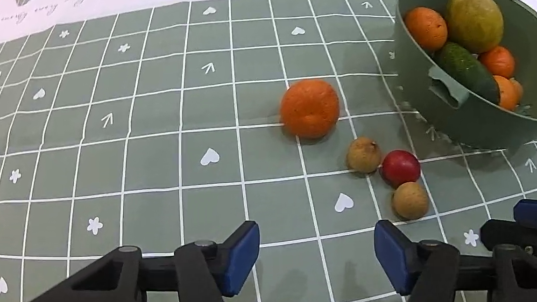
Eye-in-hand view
If a camera held a short fixed distance away must tile images to capture a whole object, which of the green bowl at (471, 120) or the red fruit at (401, 167) would need more tiles? The green bowl.
In standard image coordinates, is the x value of the red fruit at (401, 167) greater than half the image width? Yes.
If the green bowl at (471, 120) swapped spots with whatever lies at the centre of the frame, would the centre item head left or right? Right.
